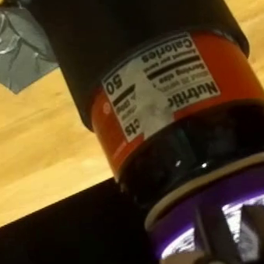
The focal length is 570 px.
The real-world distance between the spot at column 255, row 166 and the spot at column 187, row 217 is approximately 1.2in.
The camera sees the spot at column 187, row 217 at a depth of 7.7in.
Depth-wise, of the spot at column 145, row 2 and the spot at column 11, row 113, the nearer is the spot at column 145, row 2.
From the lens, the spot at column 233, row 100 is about 8.2in away.
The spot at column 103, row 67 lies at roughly 8.6in from the camera.
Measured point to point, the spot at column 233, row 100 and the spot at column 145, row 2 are 2.0in apart.
